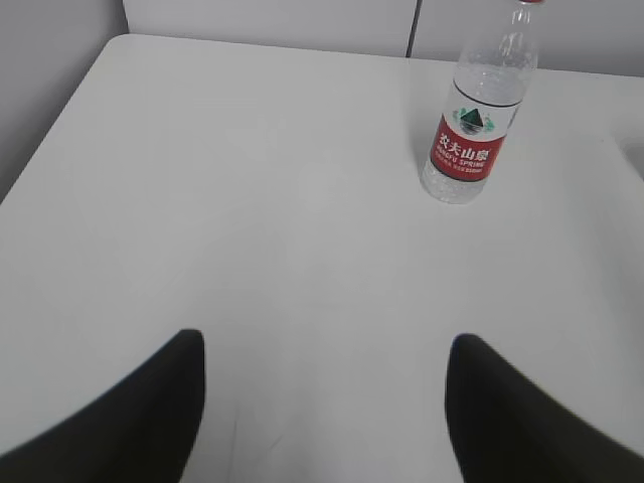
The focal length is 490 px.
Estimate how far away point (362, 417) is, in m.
0.333
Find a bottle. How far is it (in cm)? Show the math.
Location: (497, 62)
Edge pixels: (452, 84), (517, 111)
Size in pixels = √((517 - 452)² + (111 - 84)²) = 70 px
Real size ≈ 5.7 cm
Distance from the camera = focal length · real size / size in pixels = 490 · 5.7 / 70 = 39.9 cm
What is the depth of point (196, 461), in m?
0.307
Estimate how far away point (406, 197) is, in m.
0.481
